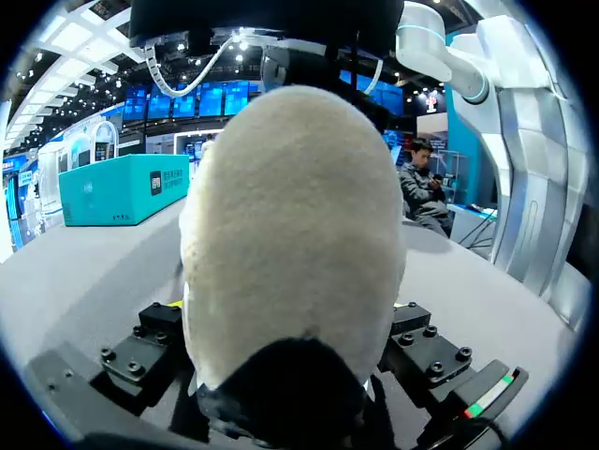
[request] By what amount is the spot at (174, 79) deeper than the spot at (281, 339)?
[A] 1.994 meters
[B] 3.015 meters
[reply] B
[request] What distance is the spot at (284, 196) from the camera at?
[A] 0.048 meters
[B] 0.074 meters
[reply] A
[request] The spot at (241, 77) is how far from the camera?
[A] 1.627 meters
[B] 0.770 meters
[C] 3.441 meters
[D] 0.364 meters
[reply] C
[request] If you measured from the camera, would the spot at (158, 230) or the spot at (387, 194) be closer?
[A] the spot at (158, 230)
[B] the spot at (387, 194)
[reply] B
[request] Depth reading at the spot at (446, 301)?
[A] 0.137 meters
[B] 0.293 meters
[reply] A
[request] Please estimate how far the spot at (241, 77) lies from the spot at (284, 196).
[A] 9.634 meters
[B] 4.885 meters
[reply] B
